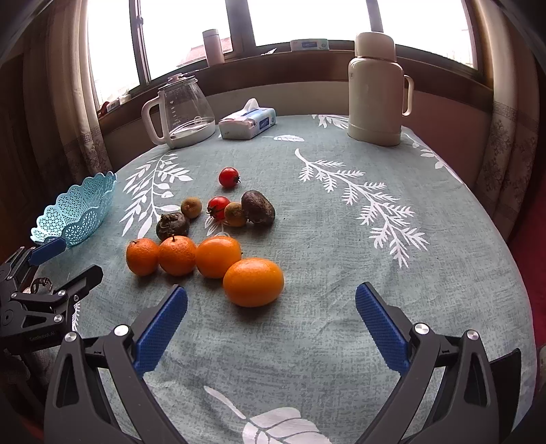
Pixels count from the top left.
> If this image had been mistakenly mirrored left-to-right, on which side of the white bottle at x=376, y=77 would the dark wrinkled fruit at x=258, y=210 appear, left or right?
right
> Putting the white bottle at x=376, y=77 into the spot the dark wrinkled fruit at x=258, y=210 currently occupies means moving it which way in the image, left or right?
left
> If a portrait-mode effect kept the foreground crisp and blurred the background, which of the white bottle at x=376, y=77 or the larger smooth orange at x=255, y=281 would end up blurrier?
the white bottle
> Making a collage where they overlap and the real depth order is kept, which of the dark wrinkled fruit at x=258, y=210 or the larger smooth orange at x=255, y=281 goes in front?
the larger smooth orange
